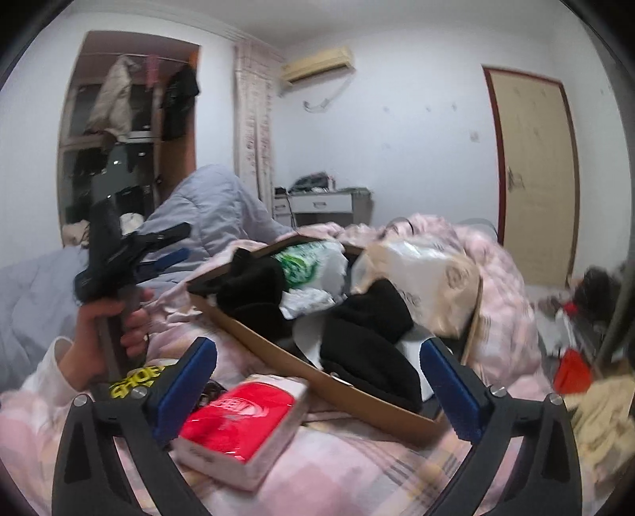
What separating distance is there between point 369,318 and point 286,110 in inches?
113.66

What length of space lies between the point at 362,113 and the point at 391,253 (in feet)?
7.690

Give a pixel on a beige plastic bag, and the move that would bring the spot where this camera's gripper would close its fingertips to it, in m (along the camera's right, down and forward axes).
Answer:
(420, 273), offset (0.105, -0.035, 0.103)

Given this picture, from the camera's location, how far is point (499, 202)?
5.344 ft

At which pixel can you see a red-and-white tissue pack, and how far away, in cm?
(242, 420), 11.2 cm

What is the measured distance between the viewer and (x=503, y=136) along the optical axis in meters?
1.402

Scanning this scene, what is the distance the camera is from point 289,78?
202.8 centimetres

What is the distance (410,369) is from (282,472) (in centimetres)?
11.5

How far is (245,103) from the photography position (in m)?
1.749

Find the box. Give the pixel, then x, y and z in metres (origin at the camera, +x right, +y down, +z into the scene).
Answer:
(286, 357), at (-0.022, 0.064, 0.177)

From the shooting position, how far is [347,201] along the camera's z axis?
1928 mm

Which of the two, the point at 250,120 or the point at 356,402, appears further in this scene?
the point at 250,120

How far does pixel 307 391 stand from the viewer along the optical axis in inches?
6.30

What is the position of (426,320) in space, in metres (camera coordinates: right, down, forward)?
(0.111, 0.047, 0.223)

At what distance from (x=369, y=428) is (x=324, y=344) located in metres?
0.081

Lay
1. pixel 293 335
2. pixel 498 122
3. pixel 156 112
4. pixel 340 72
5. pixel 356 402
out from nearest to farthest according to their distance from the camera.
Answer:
pixel 356 402 < pixel 293 335 < pixel 498 122 < pixel 156 112 < pixel 340 72

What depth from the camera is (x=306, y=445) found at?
0.386ft

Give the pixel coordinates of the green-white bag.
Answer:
(305, 261)

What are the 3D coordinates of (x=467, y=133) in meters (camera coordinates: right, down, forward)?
(1.339, -1.217, 1.584)

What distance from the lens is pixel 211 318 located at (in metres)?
0.270

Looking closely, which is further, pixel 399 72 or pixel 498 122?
pixel 399 72
